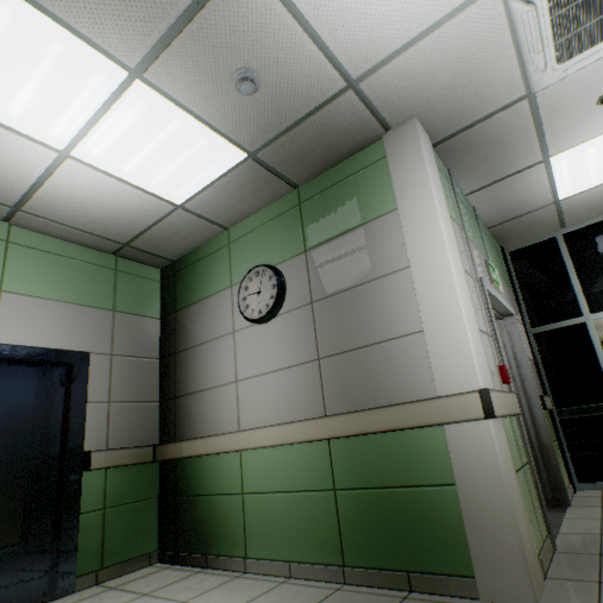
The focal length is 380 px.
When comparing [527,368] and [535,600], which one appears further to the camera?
[527,368]

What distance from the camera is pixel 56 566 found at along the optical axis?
3272mm

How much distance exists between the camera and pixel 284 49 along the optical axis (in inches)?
96.0

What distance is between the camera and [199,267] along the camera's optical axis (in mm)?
4499

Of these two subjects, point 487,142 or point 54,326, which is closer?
point 487,142

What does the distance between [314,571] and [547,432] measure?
9.53ft

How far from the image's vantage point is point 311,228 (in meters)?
3.50

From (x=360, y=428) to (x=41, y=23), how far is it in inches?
121

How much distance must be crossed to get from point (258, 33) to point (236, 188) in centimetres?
146

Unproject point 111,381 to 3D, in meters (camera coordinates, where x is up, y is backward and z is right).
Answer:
(-0.85, -4.11, -1.98)

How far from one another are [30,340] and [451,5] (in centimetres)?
423

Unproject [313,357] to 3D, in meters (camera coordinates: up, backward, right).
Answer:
(-0.48, -3.18, 0.11)

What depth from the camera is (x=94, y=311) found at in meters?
4.22

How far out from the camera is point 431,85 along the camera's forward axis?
9.02 ft

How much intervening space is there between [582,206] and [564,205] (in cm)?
28

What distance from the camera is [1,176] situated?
3268mm

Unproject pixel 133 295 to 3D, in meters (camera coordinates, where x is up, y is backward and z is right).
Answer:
(0.06, -4.63, -1.95)

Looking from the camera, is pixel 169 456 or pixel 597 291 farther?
pixel 597 291

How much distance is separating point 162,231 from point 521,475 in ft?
13.0

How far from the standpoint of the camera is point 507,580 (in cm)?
197

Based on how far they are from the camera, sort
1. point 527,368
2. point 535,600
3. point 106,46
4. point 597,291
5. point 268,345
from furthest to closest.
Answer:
point 597,291 → point 527,368 → point 268,345 → point 106,46 → point 535,600

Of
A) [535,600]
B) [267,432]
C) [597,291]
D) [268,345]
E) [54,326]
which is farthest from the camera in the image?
[597,291]

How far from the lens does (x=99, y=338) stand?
4.16 meters
